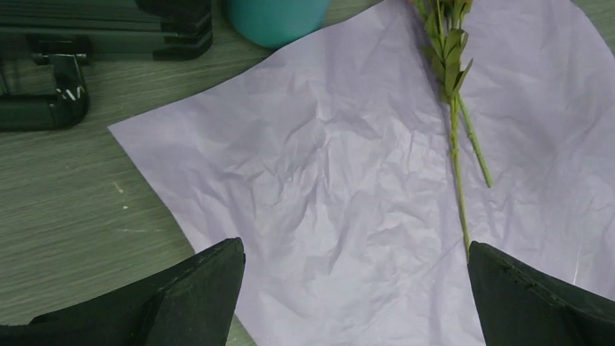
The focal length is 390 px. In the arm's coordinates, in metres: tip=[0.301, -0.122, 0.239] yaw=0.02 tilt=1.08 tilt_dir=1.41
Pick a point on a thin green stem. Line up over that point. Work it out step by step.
Thin green stem: at (467, 118)
Going straight down, the gripper lands at: (278, 258)
Error right in the image: about 0.209 m
Error up in the image: about 0.162 m
Image right, in the arm's axes = (cos(yaw), sin(yaw)) = (cos(0.02), sin(0.02)) = (1.000, 0.020)
Image up, in the arm's axes = (-sin(yaw), cos(yaw)) = (-0.020, 1.000)
Move = error right * image right + error up * image up = 0.209 * (1.000, 0.020) + 0.162 * (-0.020, 1.000) = (0.206, 0.166) m
New position = tip + move = (0.301, -0.122) + (0.206, 0.166) = (0.507, 0.044) m
Length of the move = sqrt(0.206^2 + 0.166^2) = 0.265 m
Lined up already (within 0.02 m)? 0.265 >= 0.02, so no
